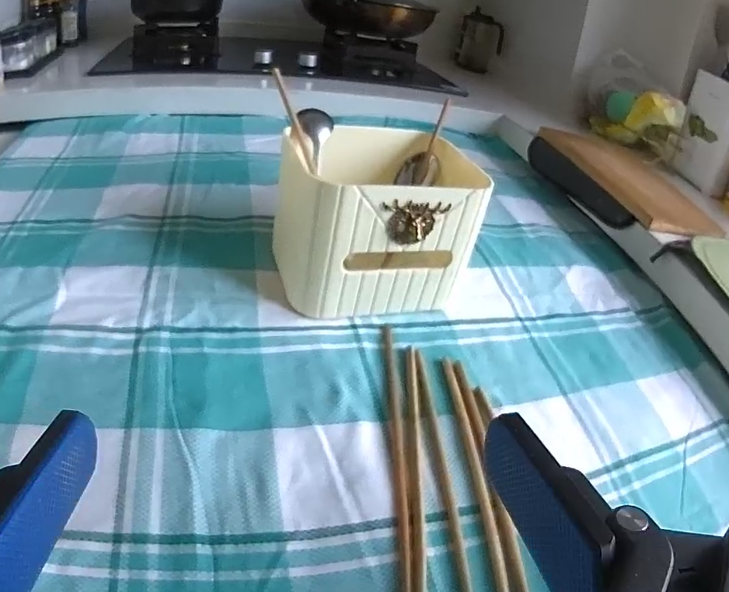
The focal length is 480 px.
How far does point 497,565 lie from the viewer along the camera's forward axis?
0.250m

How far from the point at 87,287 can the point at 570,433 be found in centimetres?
42.0

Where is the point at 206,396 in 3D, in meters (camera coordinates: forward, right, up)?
(0.310, -0.106, -0.070)

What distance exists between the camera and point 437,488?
29.3cm

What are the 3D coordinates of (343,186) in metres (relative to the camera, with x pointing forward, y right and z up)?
(0.323, -0.013, 0.075)

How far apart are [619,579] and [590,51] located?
1132mm

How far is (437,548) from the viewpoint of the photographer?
257mm

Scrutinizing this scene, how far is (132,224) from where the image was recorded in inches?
17.65

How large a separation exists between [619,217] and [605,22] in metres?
0.606

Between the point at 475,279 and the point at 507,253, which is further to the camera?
the point at 507,253

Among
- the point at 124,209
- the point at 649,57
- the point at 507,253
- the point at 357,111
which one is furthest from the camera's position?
the point at 649,57

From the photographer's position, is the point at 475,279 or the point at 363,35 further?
the point at 363,35

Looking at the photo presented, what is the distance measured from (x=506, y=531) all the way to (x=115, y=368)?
0.289 m

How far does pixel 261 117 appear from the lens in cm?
73.6

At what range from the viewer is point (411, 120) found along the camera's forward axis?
823 mm

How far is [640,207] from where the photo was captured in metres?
0.560

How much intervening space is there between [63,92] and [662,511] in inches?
36.50

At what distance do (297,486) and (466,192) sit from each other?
244mm

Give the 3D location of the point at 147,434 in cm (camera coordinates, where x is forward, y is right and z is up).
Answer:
(27.4, -13.5, -9.0)

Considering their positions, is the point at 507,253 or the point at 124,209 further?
the point at 507,253

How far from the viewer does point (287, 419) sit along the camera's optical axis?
310 millimetres

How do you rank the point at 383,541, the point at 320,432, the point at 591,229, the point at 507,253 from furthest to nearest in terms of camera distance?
1. the point at 591,229
2. the point at 507,253
3. the point at 320,432
4. the point at 383,541

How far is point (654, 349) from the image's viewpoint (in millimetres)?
455
